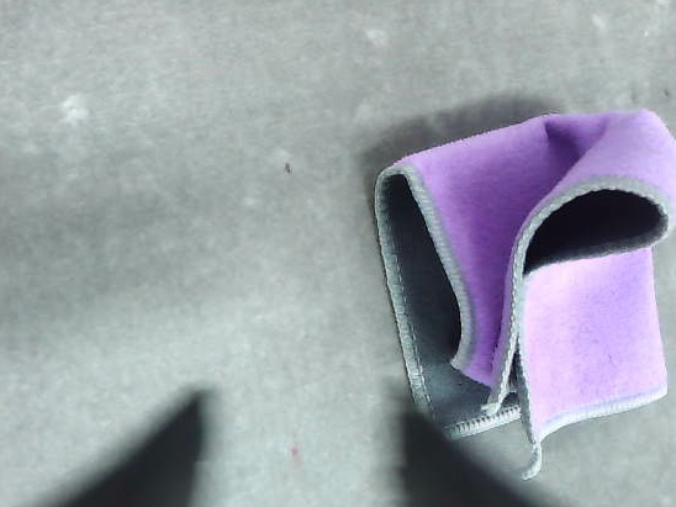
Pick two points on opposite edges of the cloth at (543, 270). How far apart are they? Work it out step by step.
True size ≈ 13.8 cm
Endpoints: (516, 124), (571, 422)
Size in pixels = sqrt((571 - 516)^2 + (422 - 124)^2) = 303 px
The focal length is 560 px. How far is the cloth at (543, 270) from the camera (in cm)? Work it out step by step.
Distance from the camera = focal length * true size / size in pixels = 560 * 13.8 / 303 = 25.5 cm
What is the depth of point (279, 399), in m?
0.223
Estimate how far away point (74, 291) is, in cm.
19.8
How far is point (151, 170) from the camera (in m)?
0.208
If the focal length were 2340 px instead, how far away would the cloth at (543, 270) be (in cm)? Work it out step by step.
Distance from the camera = focal length * true size / size in pixels = 2340 * 13.8 / 303 = 106.6 cm
